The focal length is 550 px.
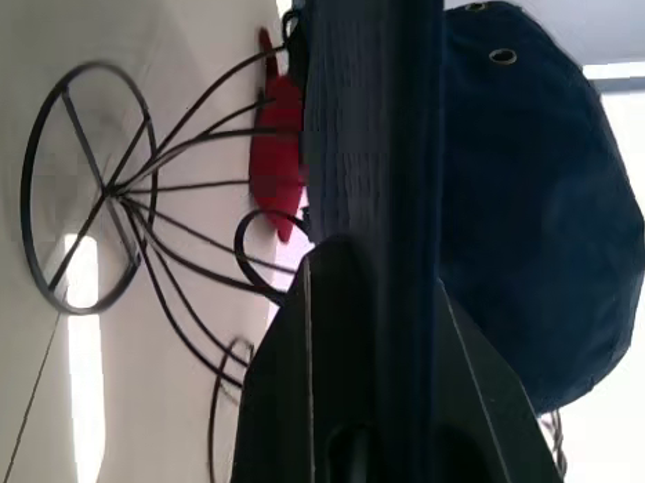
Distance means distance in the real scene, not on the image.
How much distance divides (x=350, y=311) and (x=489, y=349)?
0.018m

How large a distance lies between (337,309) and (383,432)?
1.6 centimetres

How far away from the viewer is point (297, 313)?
72 mm

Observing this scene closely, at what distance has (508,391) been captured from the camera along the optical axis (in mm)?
69

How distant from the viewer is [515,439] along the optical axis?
6.4 centimetres

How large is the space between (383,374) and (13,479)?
0.779 ft

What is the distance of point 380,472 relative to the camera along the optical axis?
6.5 centimetres

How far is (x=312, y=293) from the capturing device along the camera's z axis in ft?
0.246

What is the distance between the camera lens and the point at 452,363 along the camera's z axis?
69 millimetres

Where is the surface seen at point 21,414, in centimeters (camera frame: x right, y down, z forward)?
(-13.5, 7.8, 23.5)

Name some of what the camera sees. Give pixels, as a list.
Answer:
- hat stand (118,184)

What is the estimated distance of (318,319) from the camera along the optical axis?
0.234 ft

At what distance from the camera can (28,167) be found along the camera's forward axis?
0.229 meters

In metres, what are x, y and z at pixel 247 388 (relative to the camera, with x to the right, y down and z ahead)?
(-0.009, 0.018, 0.065)
